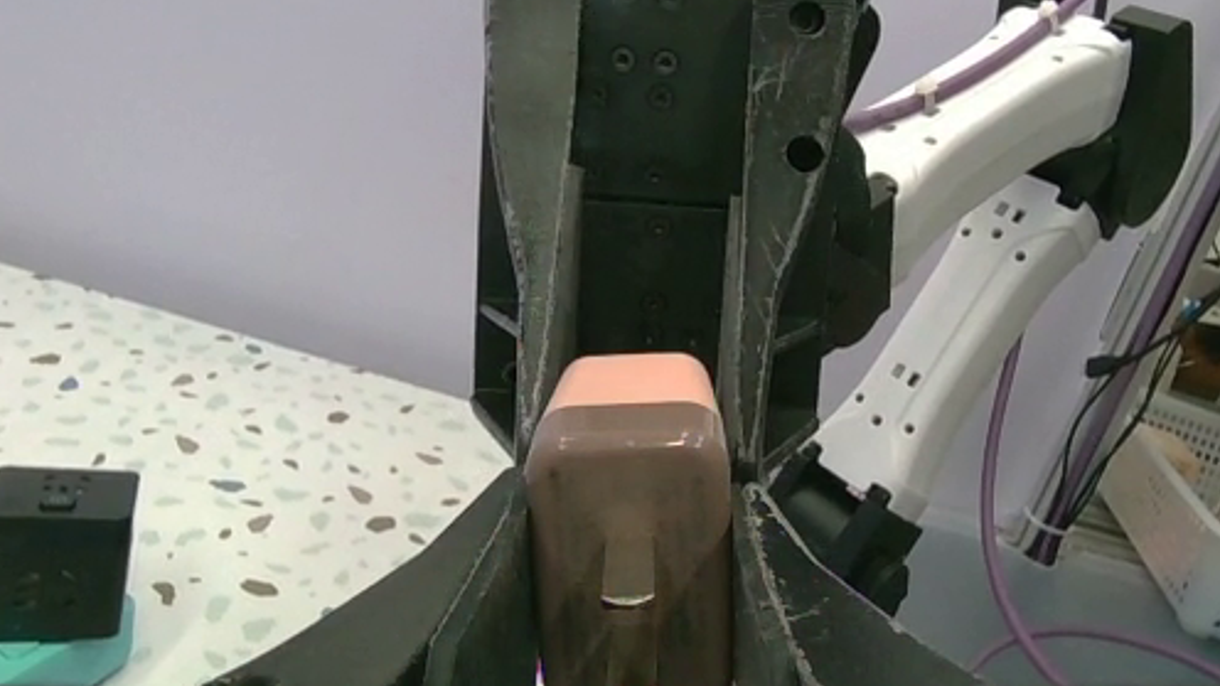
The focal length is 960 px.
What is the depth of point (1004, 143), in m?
0.428
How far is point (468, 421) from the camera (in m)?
0.780
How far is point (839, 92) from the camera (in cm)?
20.4
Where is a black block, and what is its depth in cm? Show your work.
Position in the image: (47, 527)
Endpoints: (42, 641), (55, 469)
Size in the image = √((55 − 42)² + (641 − 469)²) = 172 px
Real size ≈ 7.6 cm
Depth = focal length × real size / size in the image = 960 × 7.6 / 172 = 42.4 cm
